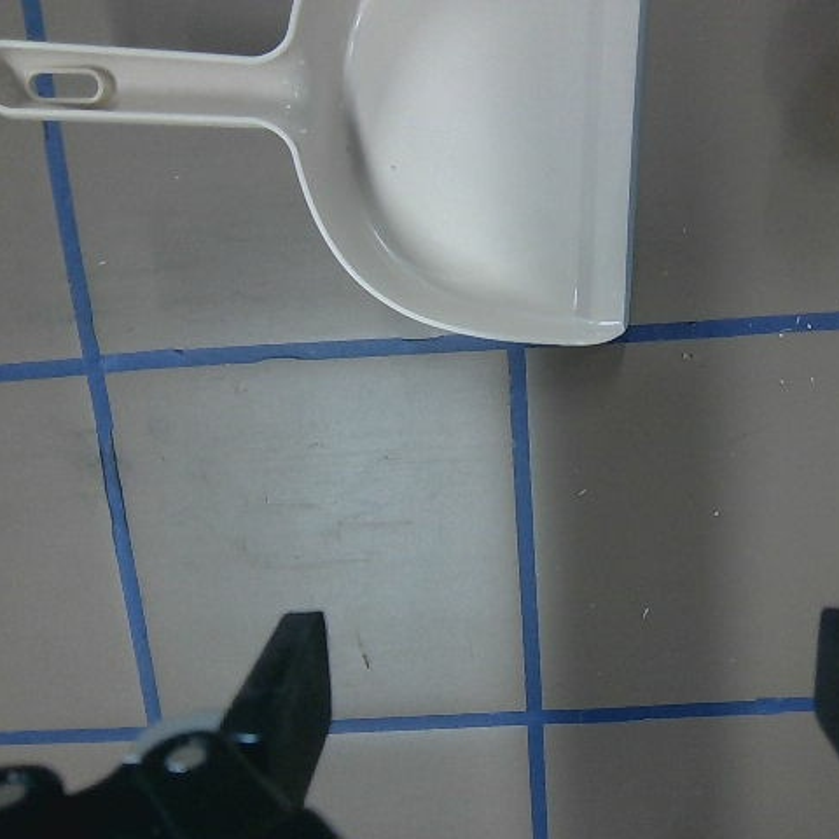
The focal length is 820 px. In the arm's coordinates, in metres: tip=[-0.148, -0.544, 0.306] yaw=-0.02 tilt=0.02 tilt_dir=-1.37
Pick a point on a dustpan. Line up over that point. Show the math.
Dustpan: pixel (455, 131)
Where the gripper would land: (544, 363)
Gap right in the image ≈ -0.045 m
Gap up in the image ≈ 0.124 m
Image right, in the arm's axes = (cos(yaw), sin(yaw)) = (cos(-0.02), sin(-0.02)) = (1.000, -0.020)
Image up, in the arm's axes = (-sin(yaw), cos(yaw)) = (0.020, 1.000)
Move = gap right * image right + gap up * image up = -0.045 * (1.000, -0.020) + 0.124 * (0.020, 1.000) = (-0.043, 0.125) m
New position = tip + move = (-0.148, -0.544) + (-0.043, 0.125) = (-0.191, -0.419) m
Length of the move = sqrt((-0.043)^2 + 0.125^2) = 0.132 m
Lined up before the move (within 0.02 m)? 0.132 >= 0.02, so no
